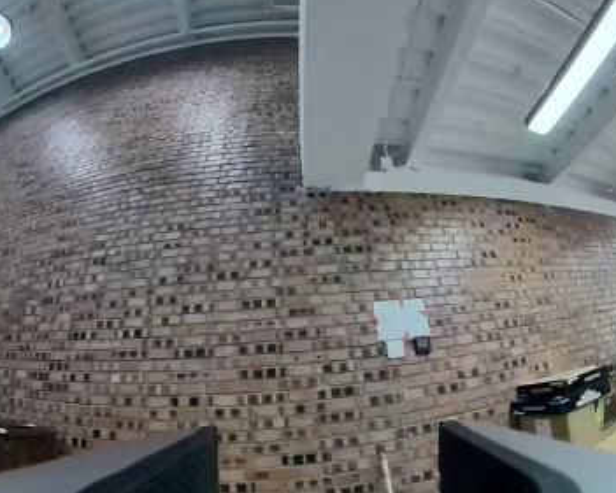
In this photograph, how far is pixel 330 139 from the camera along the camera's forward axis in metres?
1.470

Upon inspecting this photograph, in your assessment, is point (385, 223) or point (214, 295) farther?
point (385, 223)

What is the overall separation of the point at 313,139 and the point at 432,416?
159.8 centimetres

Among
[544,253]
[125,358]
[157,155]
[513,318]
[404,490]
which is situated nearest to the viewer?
[404,490]

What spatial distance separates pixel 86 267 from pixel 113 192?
0.649 m

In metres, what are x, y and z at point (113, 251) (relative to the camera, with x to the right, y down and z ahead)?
(-1.283, -0.005, 1.558)

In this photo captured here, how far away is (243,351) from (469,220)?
66.09 inches

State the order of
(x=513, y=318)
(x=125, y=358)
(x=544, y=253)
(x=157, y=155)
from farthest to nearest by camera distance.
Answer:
(x=157, y=155), (x=544, y=253), (x=513, y=318), (x=125, y=358)

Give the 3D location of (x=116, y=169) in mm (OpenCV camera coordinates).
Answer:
(-1588, -690, 1983)

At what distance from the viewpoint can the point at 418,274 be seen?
1.458 metres

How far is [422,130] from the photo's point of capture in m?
1.610

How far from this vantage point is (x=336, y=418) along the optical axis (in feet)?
3.499

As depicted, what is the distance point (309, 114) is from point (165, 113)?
6.039ft

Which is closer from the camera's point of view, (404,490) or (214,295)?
(404,490)

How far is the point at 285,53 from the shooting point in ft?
9.959

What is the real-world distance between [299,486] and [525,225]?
2.273m

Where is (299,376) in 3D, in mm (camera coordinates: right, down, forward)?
(-48, 623, 1175)

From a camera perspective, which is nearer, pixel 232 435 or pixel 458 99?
pixel 232 435

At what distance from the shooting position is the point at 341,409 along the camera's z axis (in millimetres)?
1088

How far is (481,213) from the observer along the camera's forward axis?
67.52 inches

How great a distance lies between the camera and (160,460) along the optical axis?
0.050 meters

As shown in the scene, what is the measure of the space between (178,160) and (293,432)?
6.685 ft

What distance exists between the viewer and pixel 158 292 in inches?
55.49
